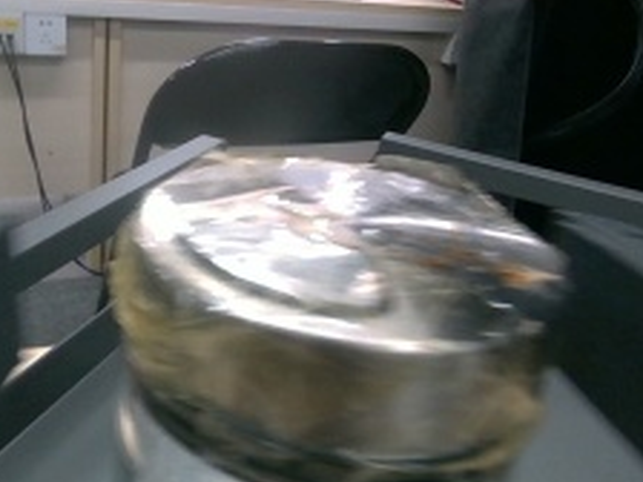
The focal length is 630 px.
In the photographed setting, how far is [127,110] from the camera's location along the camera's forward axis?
1420mm

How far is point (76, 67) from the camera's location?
1315 mm

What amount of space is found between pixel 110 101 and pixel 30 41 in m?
0.225

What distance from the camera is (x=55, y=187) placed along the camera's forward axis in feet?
4.664

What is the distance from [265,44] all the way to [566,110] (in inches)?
35.52

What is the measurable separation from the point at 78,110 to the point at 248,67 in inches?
27.16

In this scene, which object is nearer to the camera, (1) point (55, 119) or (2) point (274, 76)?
(2) point (274, 76)

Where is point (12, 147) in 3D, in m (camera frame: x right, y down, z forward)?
(-0.704, -0.212, 1.326)

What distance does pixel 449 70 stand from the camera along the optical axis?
173.8cm

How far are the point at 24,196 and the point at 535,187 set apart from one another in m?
1.352

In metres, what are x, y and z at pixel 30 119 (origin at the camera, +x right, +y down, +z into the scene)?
(-0.659, -0.276, 1.318)

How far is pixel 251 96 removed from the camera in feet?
2.899

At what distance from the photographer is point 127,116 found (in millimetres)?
1427

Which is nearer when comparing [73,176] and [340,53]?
[340,53]

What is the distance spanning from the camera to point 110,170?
1.460 m

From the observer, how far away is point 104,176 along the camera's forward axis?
1461 millimetres

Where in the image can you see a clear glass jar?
(328, 348)
